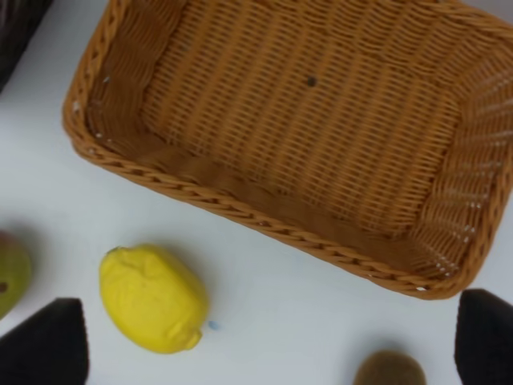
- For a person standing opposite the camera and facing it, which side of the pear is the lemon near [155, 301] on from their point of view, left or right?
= left
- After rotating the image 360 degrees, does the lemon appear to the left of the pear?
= no
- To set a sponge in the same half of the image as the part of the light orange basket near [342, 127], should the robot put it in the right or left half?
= right
